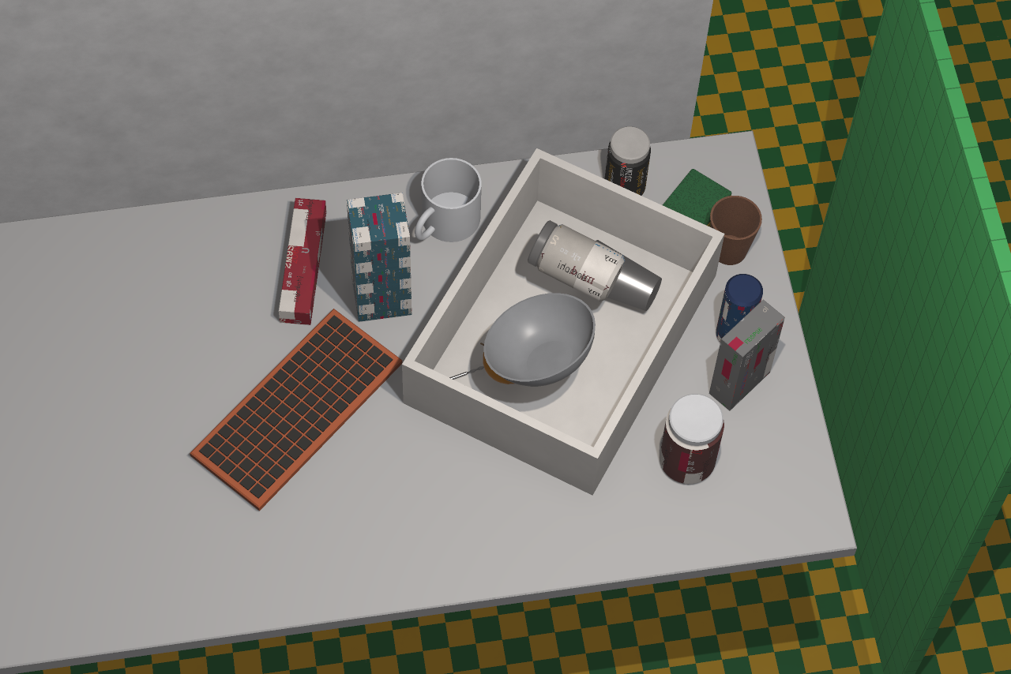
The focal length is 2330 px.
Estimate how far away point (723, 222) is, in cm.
340.2
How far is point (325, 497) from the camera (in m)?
3.220
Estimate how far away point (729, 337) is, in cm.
316.6
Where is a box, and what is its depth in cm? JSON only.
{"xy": [302, 261], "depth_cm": 335.6}
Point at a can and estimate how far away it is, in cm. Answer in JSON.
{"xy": [738, 301], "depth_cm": 322.9}
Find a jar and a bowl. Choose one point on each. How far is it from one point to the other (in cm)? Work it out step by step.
Jar: pixel (576, 260), depth ≈ 325.1 cm
Bowl: pixel (540, 339), depth ≈ 325.4 cm
Offset across the image ≈ 12.1 cm
Depth offset = 325.4 - 325.1 = 0.3 cm
Total distance = √(offset across the image² + depth offset²) = √(12.1² + 0.3²) = 12.1 cm
